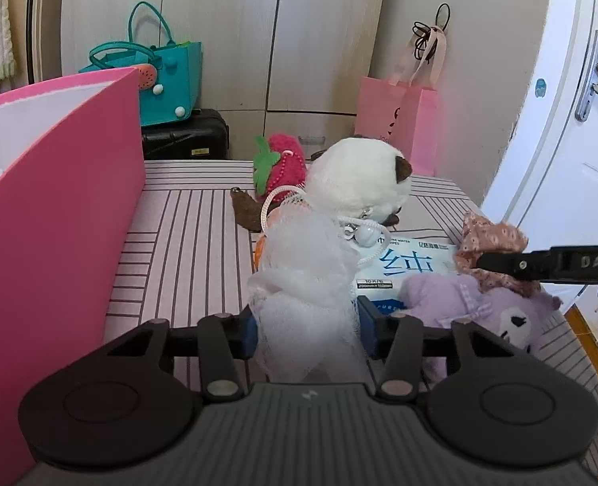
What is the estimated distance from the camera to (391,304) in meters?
0.165

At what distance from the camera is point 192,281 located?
0.591 ft

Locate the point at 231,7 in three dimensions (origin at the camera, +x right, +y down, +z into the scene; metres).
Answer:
(-0.206, -0.687, 0.654)

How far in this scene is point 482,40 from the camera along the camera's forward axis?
415 millimetres

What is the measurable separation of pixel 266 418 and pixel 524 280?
172 mm

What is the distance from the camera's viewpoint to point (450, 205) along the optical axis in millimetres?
308

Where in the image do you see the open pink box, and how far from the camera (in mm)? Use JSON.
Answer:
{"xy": [65, 210], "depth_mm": 101}

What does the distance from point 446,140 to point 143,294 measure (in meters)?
0.658

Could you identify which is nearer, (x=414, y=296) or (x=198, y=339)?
(x=198, y=339)

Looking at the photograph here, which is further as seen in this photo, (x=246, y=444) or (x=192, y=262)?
(x=192, y=262)

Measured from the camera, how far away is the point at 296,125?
3.242ft

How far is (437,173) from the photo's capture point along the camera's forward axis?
2.074ft

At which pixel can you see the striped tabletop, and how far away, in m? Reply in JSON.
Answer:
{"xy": [184, 242], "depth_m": 0.205}

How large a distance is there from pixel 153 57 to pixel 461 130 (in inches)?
28.58

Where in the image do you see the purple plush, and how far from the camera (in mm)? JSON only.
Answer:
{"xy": [483, 309], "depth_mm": 134}

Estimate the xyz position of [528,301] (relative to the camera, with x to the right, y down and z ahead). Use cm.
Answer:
(13.4, 3.6, 13.3)

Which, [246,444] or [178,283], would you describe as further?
[178,283]

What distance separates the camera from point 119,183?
179 millimetres

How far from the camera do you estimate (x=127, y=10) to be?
55.4 cm

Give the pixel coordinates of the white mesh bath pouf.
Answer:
[304, 281]

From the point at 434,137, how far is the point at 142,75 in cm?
69.7
